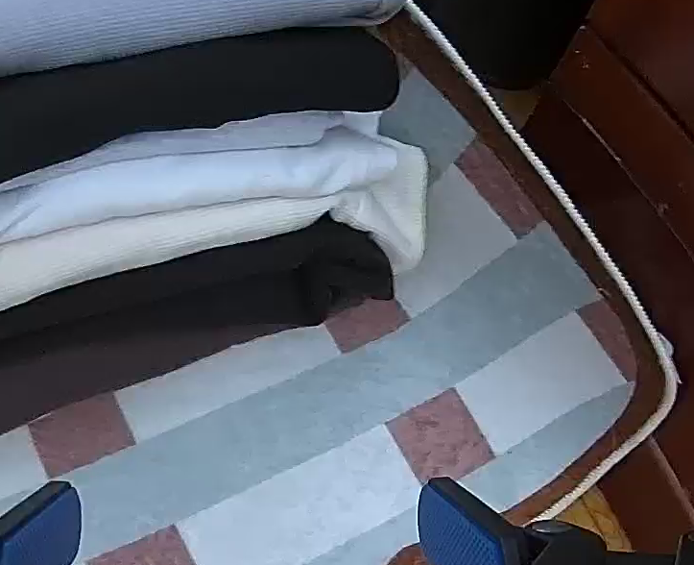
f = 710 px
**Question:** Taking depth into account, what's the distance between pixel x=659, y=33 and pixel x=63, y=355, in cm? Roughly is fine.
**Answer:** Between pixel x=659, y=33 and pixel x=63, y=355, the distance is 49 cm.

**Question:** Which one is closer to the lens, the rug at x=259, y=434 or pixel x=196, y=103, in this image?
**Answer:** In the depth comparison of the rug at x=259, y=434 and pixel x=196, y=103, the closer one is pixel x=196, y=103.

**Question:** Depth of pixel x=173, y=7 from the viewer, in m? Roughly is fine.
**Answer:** In this image, the depth of pixel x=173, y=7 is roughly 0.38 m.

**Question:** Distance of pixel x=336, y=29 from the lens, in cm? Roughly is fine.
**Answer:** The range from the camera to pixel x=336, y=29 is 44 cm.

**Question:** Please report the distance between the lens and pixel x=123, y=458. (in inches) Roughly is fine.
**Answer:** Seen from the camera, pixel x=123, y=458 lies at a depth of 19 in.

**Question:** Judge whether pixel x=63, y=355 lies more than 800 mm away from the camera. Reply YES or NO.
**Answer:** NO

